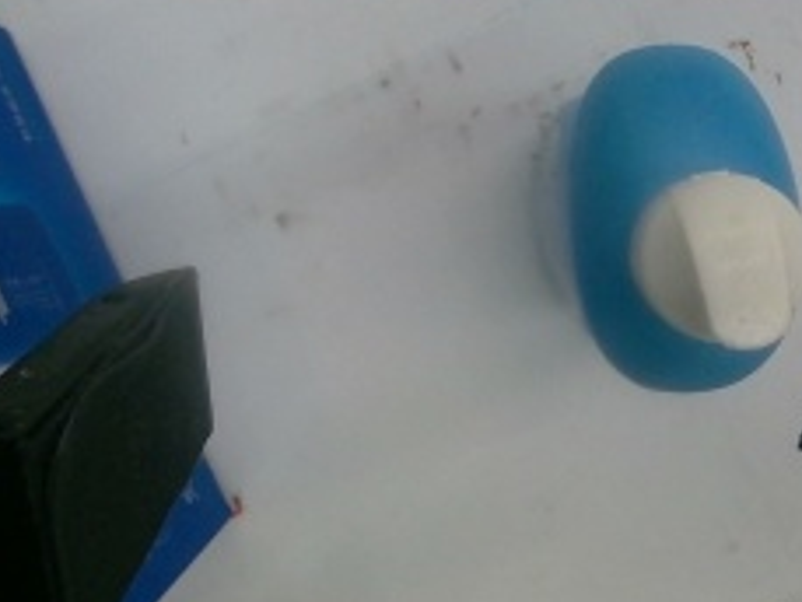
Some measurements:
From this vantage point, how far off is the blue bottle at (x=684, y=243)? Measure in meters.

Around 0.141 meters.

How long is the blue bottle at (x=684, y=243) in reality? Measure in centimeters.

Around 8.1 centimeters.

